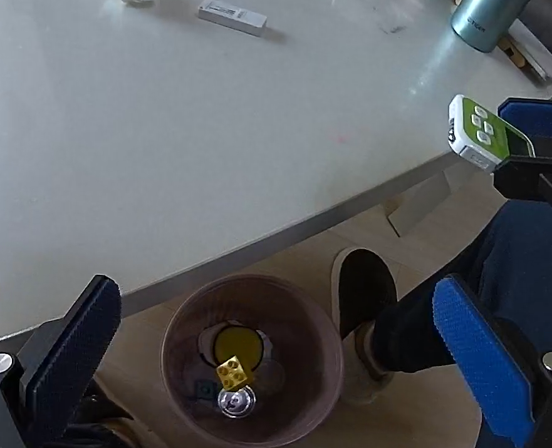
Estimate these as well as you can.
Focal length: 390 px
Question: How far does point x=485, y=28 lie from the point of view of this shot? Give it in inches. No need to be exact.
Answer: Looks like 13 in.

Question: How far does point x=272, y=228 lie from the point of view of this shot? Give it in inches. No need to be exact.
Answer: Looks like 9 in.

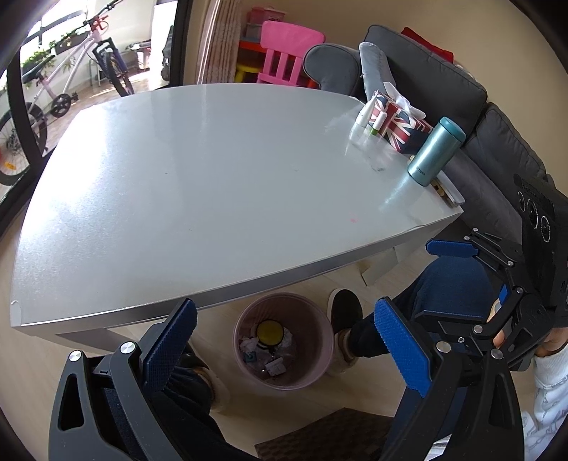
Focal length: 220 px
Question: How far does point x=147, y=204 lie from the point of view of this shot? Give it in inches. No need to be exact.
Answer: Looks like 9 in.

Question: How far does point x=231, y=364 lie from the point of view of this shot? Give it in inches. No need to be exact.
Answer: Looks like 20 in.

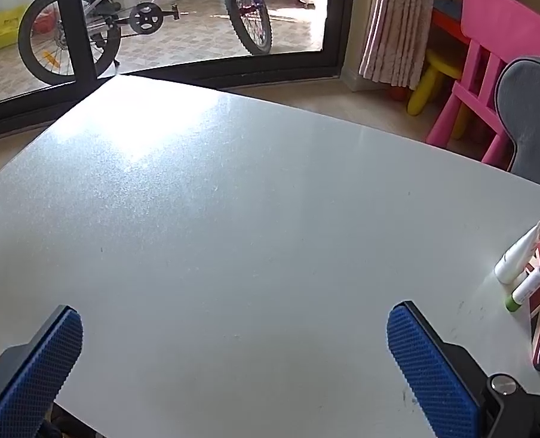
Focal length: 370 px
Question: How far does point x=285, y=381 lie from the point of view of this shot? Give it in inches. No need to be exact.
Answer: Looks like 12 in.

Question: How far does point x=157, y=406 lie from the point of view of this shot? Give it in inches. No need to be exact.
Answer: Looks like 11 in.

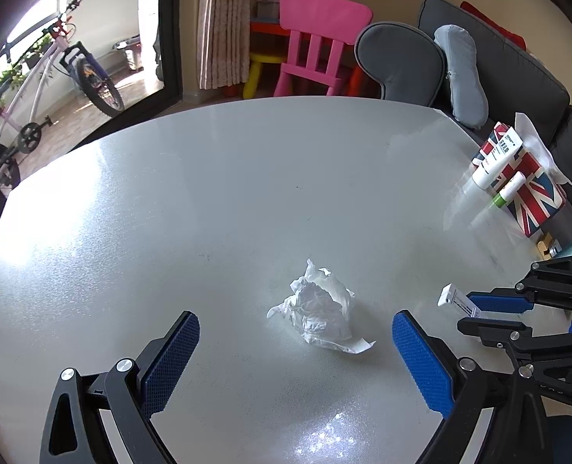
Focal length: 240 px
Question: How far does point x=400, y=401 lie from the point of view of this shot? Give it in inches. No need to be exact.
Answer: Looks like 5 in.

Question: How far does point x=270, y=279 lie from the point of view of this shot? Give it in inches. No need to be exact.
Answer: Looks like 6 in.

